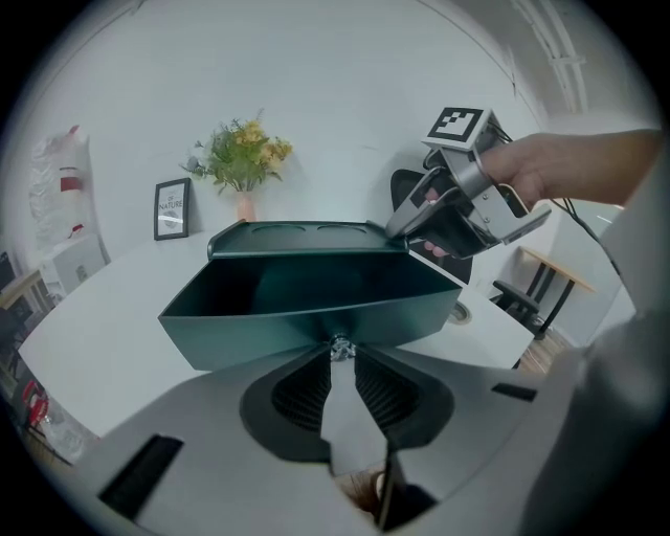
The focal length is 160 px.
Q1. What's the camera depth reading for pixel [338, 335]?
A1. 11.5 cm

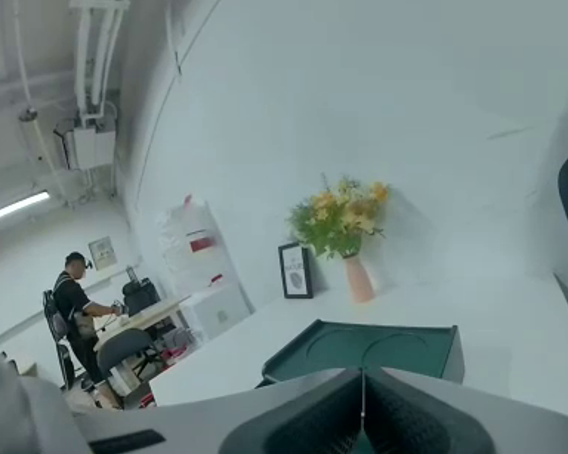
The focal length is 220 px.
Q2. What's the camera depth reading for the box at pixel [372, 348]?
A2. 24.5 cm

